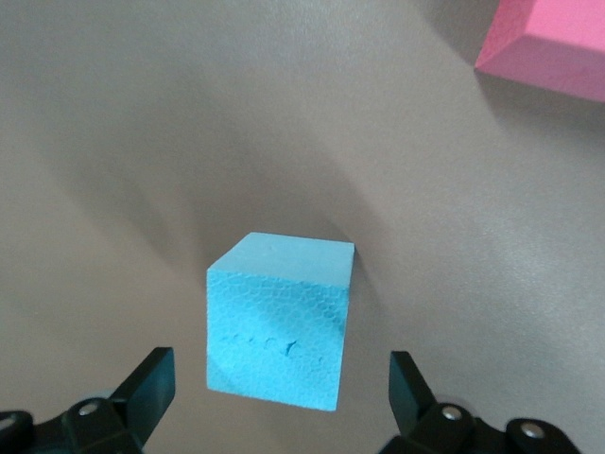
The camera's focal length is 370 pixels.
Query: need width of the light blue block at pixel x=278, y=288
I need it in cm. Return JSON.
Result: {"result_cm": 5.8}
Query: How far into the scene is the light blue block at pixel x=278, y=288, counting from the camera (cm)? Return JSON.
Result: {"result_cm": 14.8}
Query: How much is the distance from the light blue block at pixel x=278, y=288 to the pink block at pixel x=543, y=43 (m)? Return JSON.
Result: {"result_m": 0.127}
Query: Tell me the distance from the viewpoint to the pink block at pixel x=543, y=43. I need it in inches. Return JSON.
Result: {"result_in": 4.7}
